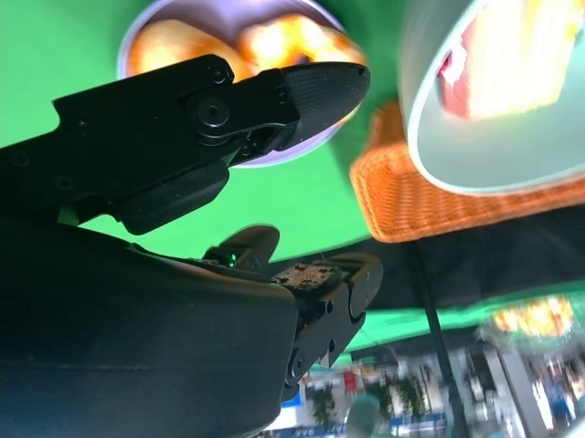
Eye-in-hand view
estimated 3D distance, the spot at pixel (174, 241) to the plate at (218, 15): 15 inches
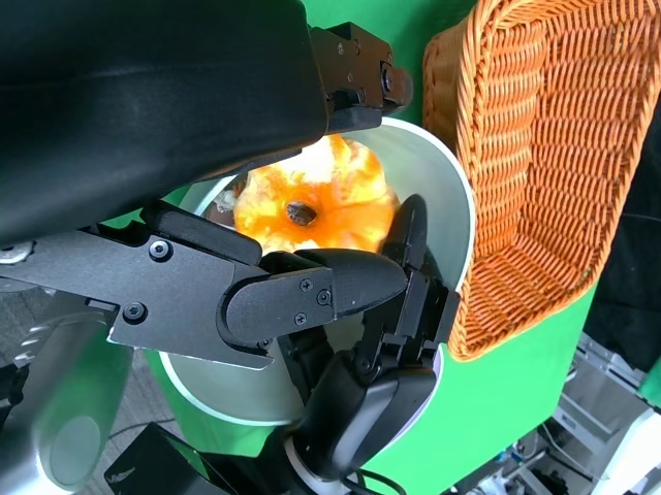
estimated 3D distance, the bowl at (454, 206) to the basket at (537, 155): 7 inches
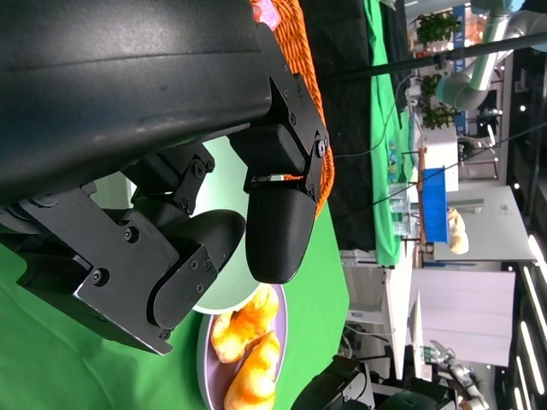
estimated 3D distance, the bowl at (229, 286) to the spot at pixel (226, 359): 4 inches
